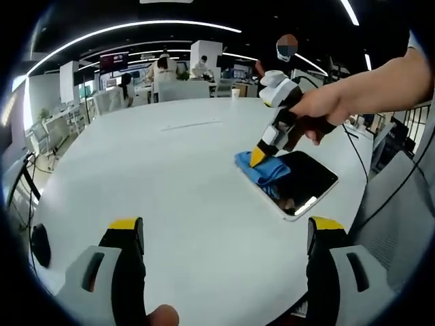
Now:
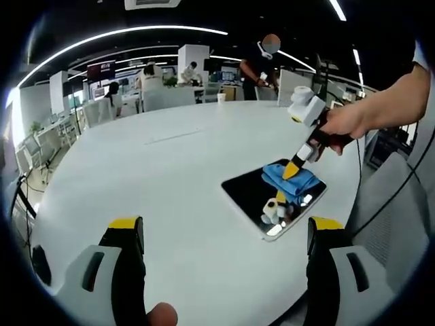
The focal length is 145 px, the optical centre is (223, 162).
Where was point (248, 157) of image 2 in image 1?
hidden
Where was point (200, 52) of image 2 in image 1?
[213, 49]
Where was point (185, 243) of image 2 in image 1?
[204, 222]
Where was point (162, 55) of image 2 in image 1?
[175, 50]
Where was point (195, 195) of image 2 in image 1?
[214, 178]
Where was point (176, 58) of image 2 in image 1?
[188, 53]
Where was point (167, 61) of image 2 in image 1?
[179, 56]
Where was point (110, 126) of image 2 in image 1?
[121, 114]
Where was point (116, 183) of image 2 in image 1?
[131, 164]
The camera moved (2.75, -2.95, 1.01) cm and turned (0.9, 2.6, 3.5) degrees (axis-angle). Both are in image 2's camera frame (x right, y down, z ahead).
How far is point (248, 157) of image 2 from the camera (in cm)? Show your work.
In image 1: hidden, so can't triangulate
Estimated depth ≈ 41.9 cm
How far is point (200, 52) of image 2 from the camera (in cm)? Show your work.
In image 1: (213, 49)
Lens distortion: too large to triangulate
Estimated depth ≈ 358.0 cm
